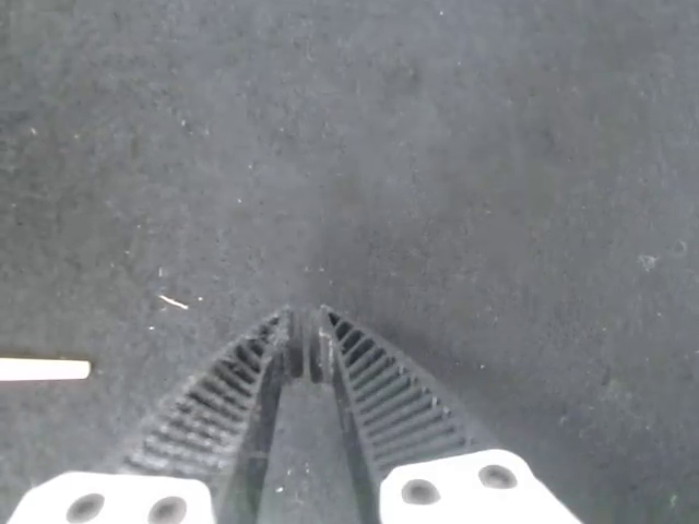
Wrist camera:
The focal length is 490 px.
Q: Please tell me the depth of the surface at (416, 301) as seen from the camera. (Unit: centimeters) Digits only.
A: 13.8
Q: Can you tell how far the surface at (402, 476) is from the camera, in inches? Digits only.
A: 3.0
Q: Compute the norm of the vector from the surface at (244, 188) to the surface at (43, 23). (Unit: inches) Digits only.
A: 2.9
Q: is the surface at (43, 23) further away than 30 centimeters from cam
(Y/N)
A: N
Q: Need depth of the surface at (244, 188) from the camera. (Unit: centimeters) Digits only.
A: 13.9
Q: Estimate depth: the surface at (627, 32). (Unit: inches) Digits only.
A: 5.7
